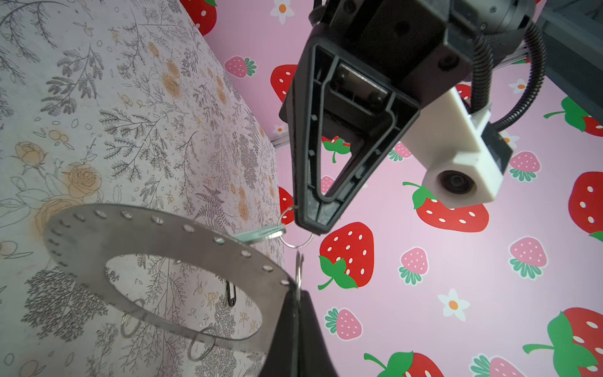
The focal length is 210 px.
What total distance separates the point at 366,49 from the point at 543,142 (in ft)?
2.800

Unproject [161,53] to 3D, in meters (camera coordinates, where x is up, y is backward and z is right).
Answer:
(0.211, -0.365, -0.236)

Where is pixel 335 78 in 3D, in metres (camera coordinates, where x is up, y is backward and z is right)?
(0.048, -0.103, 0.018)

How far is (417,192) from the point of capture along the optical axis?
659mm

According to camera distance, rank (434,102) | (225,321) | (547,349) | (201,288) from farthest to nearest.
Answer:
(547,349) > (225,321) > (201,288) > (434,102)

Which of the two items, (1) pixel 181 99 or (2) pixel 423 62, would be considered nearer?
(2) pixel 423 62

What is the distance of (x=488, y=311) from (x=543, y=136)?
512 millimetres

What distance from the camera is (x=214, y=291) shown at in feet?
1.083

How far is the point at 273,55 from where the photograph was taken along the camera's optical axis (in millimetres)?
656

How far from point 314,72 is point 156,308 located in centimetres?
28.3

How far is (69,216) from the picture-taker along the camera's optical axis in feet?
0.283

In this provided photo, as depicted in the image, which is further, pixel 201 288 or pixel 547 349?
pixel 547 349

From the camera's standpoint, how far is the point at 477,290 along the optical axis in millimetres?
509

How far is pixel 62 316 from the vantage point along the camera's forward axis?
16.7 centimetres

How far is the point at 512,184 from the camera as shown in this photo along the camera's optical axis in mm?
589

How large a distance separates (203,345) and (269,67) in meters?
0.684

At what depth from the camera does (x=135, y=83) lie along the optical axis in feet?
0.968
